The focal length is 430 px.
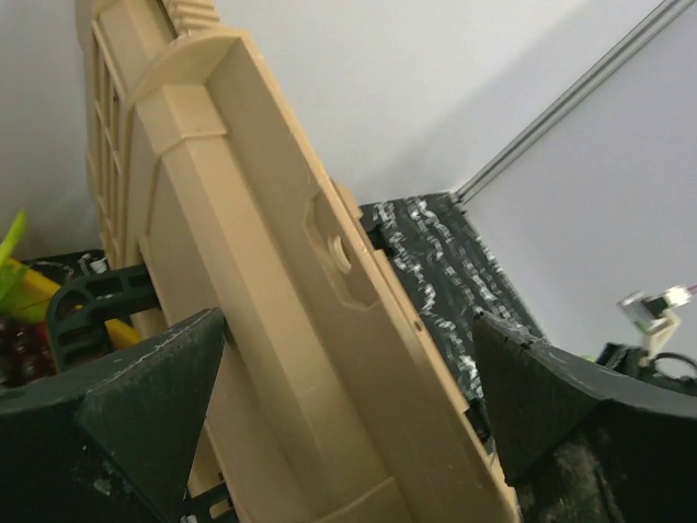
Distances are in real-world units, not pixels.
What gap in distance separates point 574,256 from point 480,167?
28.4 cm

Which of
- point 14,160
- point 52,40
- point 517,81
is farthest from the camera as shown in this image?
point 517,81

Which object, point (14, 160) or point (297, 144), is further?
point (14, 160)

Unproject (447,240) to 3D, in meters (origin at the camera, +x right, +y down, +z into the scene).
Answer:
(0.210, -0.044, 0.905)

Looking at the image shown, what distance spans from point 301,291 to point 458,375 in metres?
0.632

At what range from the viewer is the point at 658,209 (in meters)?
0.783

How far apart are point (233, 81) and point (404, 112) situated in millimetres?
480

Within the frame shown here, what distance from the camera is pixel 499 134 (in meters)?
0.855

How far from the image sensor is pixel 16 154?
1.154 feet

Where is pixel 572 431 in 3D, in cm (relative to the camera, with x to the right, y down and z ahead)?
(4.2, 3.2, 7.9)

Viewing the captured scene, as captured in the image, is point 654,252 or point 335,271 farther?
point 654,252

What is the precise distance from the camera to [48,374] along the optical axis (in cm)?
34.9

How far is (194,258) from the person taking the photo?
0.159 meters

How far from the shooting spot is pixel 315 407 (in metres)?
0.136

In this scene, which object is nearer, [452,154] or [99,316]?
[99,316]

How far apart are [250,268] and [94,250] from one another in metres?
0.466

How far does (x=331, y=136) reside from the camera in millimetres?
566

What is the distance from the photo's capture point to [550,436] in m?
0.088

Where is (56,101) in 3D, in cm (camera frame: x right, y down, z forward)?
(-22.6, -12.4, 33.0)

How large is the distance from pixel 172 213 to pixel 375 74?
0.394 meters

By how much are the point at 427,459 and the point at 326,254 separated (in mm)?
71

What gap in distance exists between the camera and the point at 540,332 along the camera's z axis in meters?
0.906

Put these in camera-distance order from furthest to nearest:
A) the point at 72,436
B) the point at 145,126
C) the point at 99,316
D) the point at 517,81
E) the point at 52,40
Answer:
the point at 517,81
the point at 52,40
the point at 99,316
the point at 145,126
the point at 72,436
